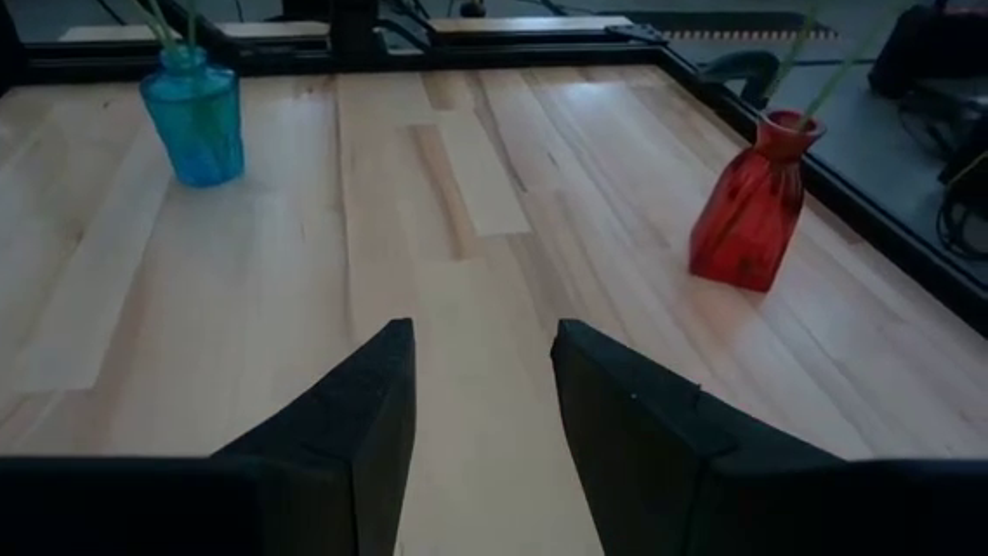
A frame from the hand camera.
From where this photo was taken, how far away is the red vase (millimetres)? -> It's roughly 363 millimetres from the lens.
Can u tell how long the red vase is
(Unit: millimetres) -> Estimated 114 millimetres.
